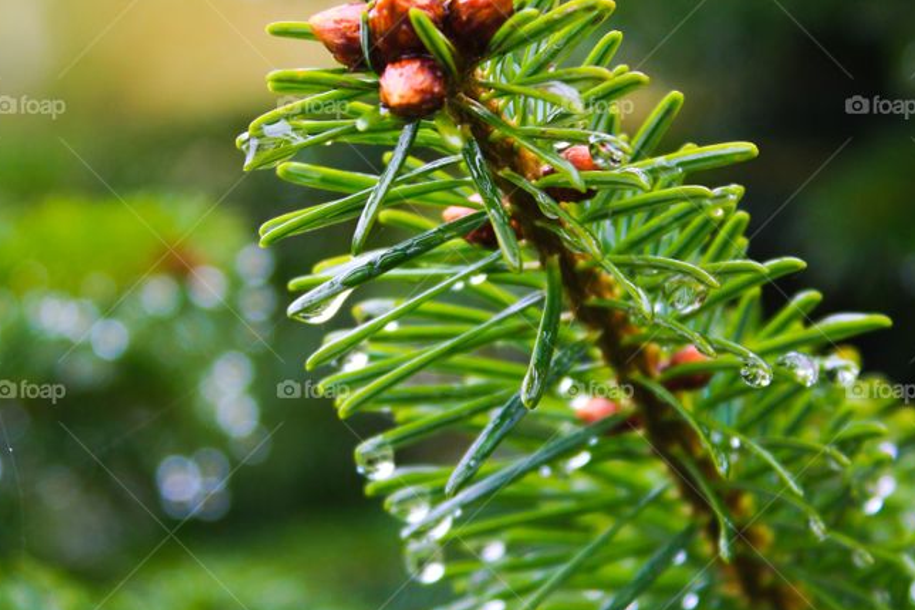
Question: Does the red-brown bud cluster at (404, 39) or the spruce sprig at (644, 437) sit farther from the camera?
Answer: The spruce sprig.

